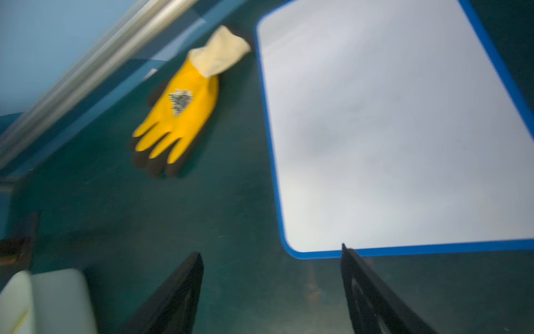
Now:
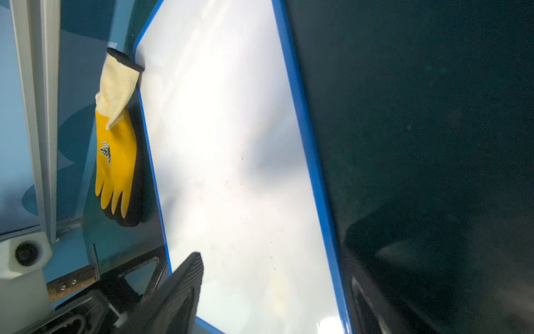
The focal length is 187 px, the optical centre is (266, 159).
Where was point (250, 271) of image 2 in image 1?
[339, 204]
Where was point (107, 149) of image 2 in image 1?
[180, 96]
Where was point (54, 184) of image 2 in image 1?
[39, 119]
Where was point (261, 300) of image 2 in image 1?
[346, 226]
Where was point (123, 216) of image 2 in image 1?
[170, 162]
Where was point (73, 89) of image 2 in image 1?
[150, 39]
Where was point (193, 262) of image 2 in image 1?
on the gripper
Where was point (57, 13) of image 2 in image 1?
out of view
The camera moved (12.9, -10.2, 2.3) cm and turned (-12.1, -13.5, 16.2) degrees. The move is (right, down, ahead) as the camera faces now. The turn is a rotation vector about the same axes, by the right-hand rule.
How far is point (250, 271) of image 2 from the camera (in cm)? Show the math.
Match in image 1: (339, 204)
Lens distortion: small, but non-square pixels can throw off triangulation
Depth by eye: about 14.1 cm
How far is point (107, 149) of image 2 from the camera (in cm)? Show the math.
Match in image 1: (180, 96)
Lens distortion: small
With the camera's turn undone = (180, 96) rotated by (12.1, 13.5, -16.2) degrees = (205, 78)
Parallax in x = 205 - 107 = 98 px
Pixels from centre = 205 - 266 = -61 px
Depth = (focal length * move right - pixels from centre * move ahead) / parallax = (187 * 12.9 - (-61) * 2.3) / 98 = (2412.3 - (-140.3)) / 98 = 2552.6 / 98 = 26.0 cm
